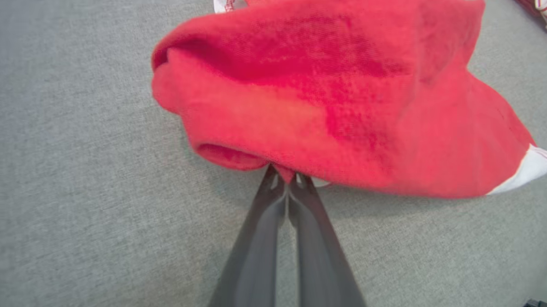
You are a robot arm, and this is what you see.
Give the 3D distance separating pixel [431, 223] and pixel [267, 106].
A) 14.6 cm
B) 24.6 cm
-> A)
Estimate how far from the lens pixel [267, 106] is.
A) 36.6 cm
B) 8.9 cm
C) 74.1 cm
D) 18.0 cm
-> B)
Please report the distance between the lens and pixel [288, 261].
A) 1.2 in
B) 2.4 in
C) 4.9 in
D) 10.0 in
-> C)
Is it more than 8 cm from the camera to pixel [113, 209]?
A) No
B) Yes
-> B)
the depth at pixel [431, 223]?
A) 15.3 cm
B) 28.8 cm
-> A)
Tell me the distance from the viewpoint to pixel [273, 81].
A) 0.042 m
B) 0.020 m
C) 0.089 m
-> C)
